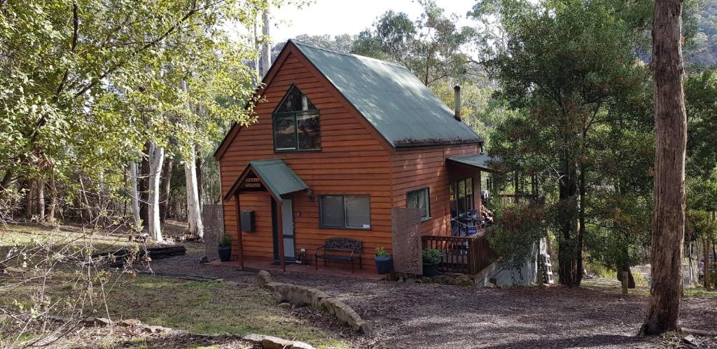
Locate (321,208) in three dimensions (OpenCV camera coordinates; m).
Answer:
(-1.12, 1.03, 14.43)

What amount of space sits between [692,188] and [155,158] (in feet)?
61.1

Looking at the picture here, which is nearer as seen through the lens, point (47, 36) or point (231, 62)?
point (47, 36)

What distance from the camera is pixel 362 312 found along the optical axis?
9.44m

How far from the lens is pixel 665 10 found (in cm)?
736

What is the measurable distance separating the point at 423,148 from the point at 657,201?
25.7 ft

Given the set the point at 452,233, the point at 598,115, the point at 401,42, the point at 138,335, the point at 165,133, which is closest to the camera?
the point at 138,335

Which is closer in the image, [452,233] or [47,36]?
[47,36]

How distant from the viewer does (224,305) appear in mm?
9773

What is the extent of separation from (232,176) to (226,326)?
8688mm

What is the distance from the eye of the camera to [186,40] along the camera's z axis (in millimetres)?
10367

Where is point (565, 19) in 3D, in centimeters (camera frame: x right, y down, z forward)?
(532, -399, 1223)

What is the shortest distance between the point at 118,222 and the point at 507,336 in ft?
20.8

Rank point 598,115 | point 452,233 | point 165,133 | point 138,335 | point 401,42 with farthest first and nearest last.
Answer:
point 401,42
point 452,233
point 598,115
point 165,133
point 138,335

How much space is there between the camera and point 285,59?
47.8 ft

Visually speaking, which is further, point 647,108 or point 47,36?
point 647,108

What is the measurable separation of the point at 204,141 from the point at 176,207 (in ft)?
76.4

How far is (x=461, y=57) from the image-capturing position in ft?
118

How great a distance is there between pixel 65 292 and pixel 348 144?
782 centimetres

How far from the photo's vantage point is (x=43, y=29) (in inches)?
279

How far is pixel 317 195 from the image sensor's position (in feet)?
47.3

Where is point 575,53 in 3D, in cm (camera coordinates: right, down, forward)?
(538, -300, 1180)

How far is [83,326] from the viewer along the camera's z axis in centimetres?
705
